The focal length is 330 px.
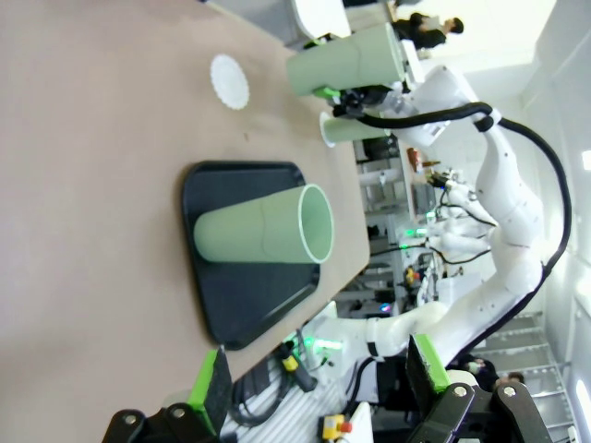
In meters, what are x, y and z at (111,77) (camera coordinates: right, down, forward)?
(-0.208, -0.170, 0.314)

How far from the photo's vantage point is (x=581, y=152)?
279.0cm

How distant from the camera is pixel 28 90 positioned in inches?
8.85

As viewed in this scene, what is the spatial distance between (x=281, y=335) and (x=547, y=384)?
16.561 feet

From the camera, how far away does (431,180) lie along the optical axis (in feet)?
7.130

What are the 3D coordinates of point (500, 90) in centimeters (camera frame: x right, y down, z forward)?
(275.3, -181.8, 364.1)

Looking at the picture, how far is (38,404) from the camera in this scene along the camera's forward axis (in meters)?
0.203

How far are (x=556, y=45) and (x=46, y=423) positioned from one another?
4646 millimetres

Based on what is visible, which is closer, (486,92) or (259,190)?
(259,190)

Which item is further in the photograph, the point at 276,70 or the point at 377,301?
the point at 377,301

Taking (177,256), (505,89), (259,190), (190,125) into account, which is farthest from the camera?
(505,89)

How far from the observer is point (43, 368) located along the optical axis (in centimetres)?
21.9

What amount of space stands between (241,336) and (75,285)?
25.8cm

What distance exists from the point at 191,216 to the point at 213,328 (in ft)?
0.476

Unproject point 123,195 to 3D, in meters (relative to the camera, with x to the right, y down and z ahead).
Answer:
(-0.184, -0.034, 0.327)

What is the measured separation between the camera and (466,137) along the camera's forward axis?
4.041 meters

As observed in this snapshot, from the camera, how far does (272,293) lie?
55.6 centimetres

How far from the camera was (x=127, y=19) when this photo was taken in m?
0.330

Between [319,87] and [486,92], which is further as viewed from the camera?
[486,92]

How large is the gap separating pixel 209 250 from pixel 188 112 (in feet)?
0.626

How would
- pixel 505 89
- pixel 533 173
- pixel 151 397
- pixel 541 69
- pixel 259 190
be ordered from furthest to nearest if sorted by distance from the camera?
pixel 533 173
pixel 505 89
pixel 541 69
pixel 259 190
pixel 151 397

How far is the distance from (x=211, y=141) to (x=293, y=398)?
699 mm

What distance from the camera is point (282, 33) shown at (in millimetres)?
929
